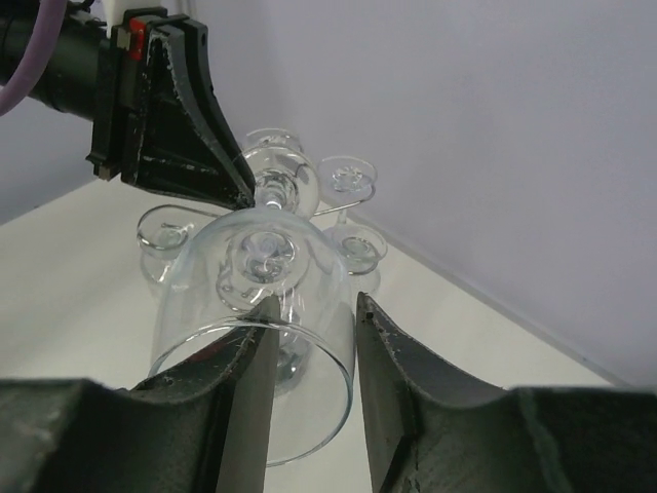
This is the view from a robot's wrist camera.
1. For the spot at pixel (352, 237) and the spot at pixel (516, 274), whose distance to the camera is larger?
The spot at pixel (516, 274) is more distant.
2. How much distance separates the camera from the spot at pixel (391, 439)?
It's about 2.8 in away.
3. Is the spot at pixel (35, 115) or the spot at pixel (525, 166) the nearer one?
The spot at pixel (525, 166) is closest.
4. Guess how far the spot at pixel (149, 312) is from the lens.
Roughly 27.1 in.
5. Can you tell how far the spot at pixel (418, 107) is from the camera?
Close to 27.1 in.
